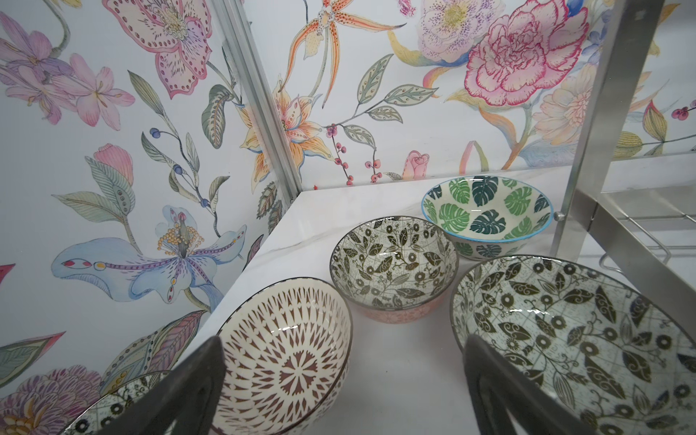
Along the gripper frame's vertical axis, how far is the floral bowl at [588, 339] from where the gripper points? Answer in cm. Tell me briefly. Go 6.3 cm down.
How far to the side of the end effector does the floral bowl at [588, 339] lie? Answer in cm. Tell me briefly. That's 17.0 cm right.
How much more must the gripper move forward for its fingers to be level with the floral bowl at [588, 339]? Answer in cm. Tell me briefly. Roughly 5.2 cm ahead of the tips.
